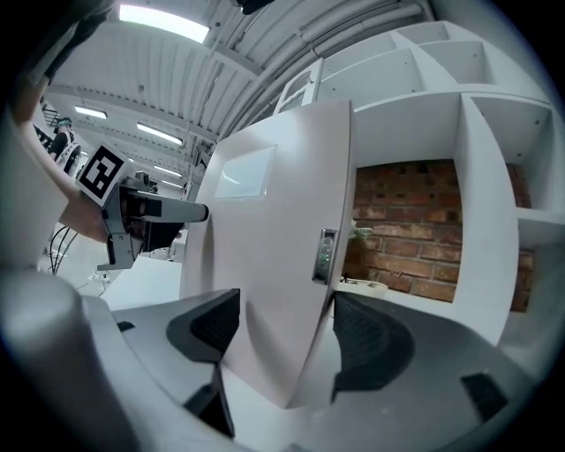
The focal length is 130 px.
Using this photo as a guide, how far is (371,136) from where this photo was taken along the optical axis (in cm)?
30.4

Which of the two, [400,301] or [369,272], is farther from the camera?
[369,272]

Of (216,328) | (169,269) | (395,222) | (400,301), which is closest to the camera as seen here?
(216,328)

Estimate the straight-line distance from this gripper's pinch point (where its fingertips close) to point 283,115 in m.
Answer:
0.168

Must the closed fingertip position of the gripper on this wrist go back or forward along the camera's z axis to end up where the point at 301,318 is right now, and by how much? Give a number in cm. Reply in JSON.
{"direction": "back", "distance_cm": 3.4}

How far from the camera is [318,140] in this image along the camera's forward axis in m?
0.094

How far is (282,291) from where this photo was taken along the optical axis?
84mm

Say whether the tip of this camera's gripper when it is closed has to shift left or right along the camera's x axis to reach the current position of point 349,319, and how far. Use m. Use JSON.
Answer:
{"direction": "right", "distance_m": 0.044}

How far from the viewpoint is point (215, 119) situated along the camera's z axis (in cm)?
203.2

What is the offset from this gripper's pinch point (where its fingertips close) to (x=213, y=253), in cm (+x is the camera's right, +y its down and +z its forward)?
(-6.4, -2.7, 1.3)

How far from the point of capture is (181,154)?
3.194m

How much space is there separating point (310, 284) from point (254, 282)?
43 mm

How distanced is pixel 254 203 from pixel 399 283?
498 millimetres

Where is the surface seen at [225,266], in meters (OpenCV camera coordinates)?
(-0.054, 0.035, 0.110)

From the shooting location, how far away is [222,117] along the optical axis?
6.506ft

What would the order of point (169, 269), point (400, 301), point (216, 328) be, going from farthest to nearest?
point (169, 269) → point (400, 301) → point (216, 328)

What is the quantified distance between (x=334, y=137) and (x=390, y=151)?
415 mm

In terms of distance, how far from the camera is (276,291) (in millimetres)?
86

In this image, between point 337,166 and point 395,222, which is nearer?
point 337,166

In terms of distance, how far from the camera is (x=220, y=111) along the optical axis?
1.838m

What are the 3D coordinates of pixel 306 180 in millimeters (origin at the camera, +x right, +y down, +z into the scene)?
(15, -33, 92)

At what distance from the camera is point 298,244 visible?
0.281ft

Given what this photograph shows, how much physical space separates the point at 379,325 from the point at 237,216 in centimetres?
11.9

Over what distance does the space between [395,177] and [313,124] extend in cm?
51.1

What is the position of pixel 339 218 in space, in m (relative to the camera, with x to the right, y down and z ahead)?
(0.033, -0.005, 0.078)

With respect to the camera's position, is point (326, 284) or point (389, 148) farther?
point (389, 148)

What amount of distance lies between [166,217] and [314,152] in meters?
0.177
